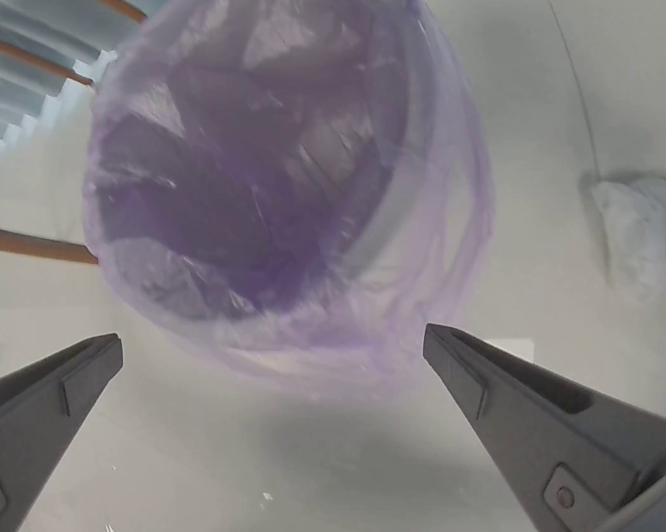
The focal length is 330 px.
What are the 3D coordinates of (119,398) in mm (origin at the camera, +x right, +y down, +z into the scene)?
(-379, 268, 533)

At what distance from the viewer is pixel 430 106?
10.5 centimetres

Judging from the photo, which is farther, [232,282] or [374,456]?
[374,456]

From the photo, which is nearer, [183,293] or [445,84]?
[445,84]

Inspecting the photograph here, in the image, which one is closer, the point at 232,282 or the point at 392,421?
the point at 232,282

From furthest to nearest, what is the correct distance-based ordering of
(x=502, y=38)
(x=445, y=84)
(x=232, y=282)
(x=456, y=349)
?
(x=502, y=38)
(x=232, y=282)
(x=445, y=84)
(x=456, y=349)

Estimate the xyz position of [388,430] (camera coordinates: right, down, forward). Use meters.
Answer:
(0.061, 0.176, 0.349)

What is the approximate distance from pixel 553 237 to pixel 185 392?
0.499m

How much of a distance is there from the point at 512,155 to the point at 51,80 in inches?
36.51

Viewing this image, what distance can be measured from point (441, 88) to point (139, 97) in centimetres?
18.6

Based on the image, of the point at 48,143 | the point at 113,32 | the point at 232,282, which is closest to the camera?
the point at 232,282

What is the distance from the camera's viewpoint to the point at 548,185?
0.295 meters

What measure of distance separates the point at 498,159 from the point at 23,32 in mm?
853

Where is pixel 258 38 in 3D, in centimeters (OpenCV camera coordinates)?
(-4.0, -12.9, 15.5)

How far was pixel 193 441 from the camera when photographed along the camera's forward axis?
1.503 ft

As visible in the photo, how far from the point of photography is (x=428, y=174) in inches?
4.28

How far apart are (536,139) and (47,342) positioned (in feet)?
3.313

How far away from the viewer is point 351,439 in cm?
36.4

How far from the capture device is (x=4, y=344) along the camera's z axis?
0.770 metres

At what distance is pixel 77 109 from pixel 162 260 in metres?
0.787

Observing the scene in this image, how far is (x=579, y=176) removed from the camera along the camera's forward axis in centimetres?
28.1

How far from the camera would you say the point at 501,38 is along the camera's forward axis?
0.295 meters

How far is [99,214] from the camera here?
175mm
